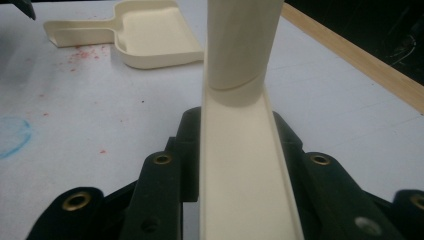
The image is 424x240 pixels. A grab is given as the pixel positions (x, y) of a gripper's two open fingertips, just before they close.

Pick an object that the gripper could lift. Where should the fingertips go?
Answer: [[110, 53], [128, 50]]

